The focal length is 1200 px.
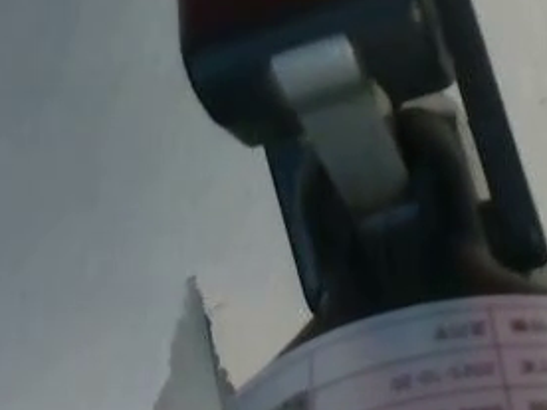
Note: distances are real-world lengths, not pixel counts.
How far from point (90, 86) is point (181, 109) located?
0.118 ft

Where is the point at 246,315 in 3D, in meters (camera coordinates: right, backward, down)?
(-0.012, -0.537, 0.049)

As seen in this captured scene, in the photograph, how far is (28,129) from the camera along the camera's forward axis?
444 millimetres

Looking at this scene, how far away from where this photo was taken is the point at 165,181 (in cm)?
47.3

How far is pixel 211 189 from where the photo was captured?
479 mm

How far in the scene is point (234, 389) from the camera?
1.836ft

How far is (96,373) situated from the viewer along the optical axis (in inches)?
21.70

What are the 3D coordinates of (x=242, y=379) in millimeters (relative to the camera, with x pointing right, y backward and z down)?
(-14, -564, 81)

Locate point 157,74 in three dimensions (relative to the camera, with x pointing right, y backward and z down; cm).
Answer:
(-4.2, -43.4, -4.8)

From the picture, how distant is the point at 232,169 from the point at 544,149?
12.6 centimetres

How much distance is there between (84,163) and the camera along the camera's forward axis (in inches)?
18.11

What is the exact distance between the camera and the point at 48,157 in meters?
0.455

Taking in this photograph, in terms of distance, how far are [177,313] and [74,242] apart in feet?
0.212

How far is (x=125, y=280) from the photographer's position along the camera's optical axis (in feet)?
1.674

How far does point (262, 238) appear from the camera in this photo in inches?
19.82
